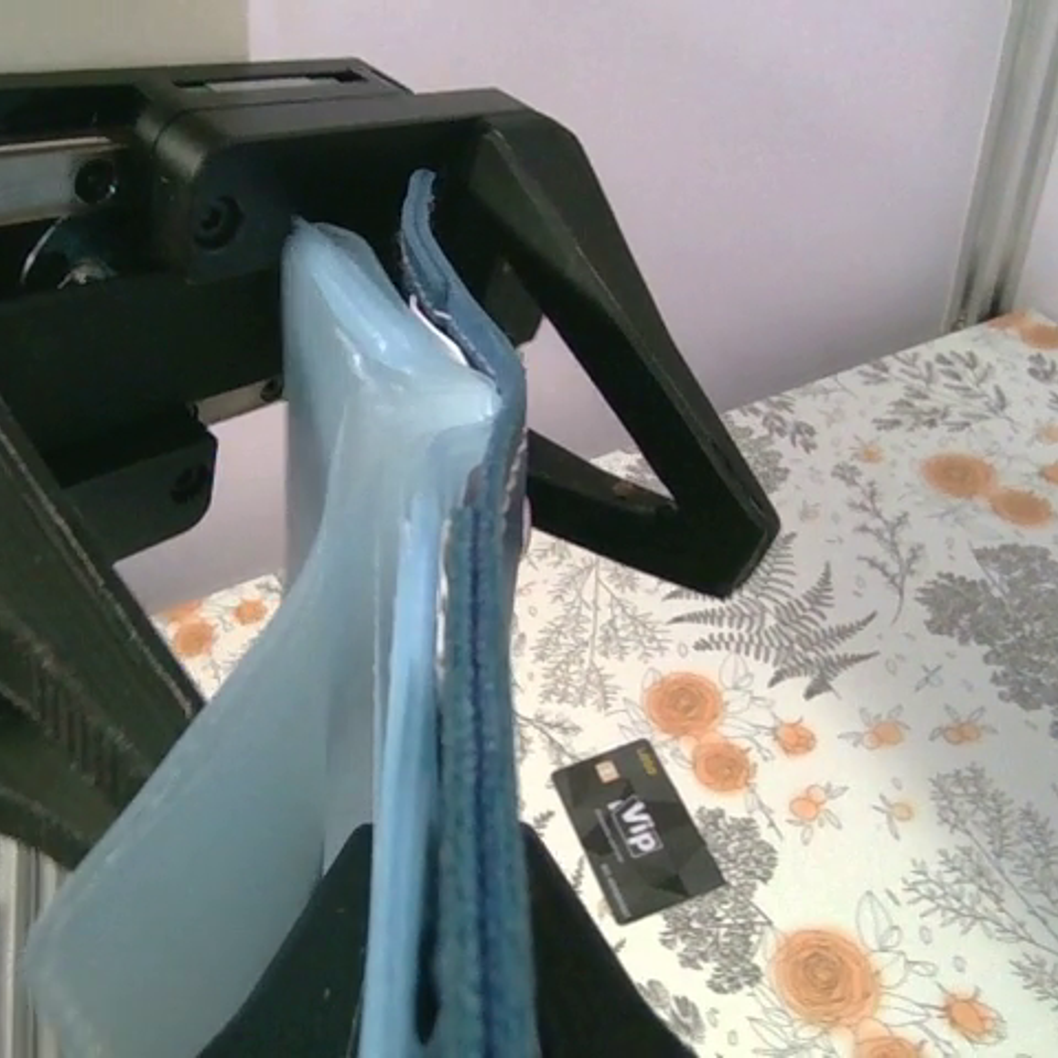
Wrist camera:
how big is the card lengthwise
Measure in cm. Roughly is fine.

8

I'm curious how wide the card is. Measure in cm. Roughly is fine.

5

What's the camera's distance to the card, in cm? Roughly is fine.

45

